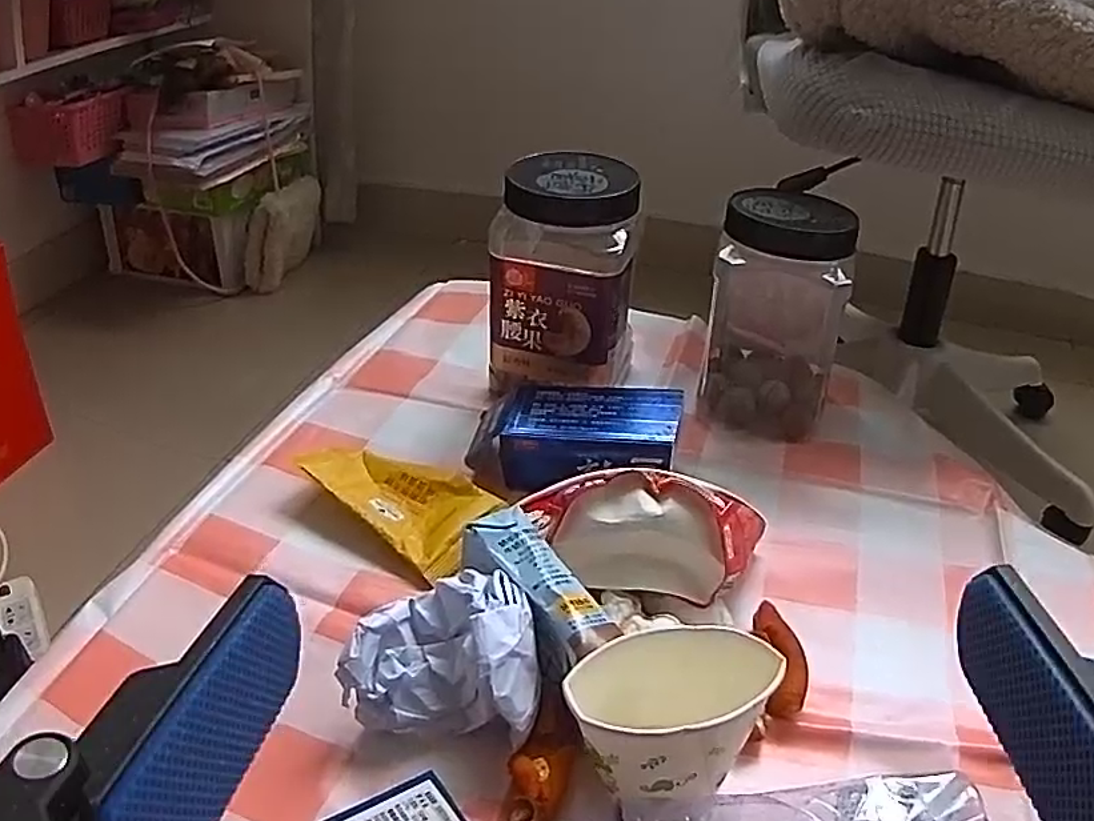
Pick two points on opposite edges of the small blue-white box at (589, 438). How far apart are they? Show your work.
Physical size ≈ 12.6 cm
Endpoints: (475, 438), (676, 438)
Apparent size = 676 - 475 = 201 px
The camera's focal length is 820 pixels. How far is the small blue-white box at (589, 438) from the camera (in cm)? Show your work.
Depth = focal length · physical size / apparent size = 820 · 12.6 / 201 = 51.4 cm
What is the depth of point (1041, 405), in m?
1.123
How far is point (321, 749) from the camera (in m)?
0.329
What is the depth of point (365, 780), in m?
0.319
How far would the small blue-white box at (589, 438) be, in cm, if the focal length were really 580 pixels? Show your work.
Depth = focal length · physical size / apparent size = 580 · 12.6 / 201 = 36.4 cm
